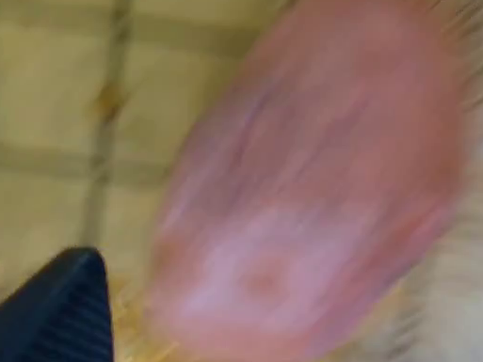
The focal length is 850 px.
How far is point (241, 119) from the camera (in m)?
0.200
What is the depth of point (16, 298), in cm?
10.0
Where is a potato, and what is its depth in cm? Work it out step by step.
Pixel: (321, 162)
Edges: (212, 109), (415, 261)
Size in the image = √((415 − 212)² + (261 − 109)²) = 254 px
True size ≈ 6.3 cm
Distance from the camera = focal length × true size ÷ size in the image = 850 × 6.3 ÷ 254 = 21.1 cm
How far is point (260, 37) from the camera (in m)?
0.235
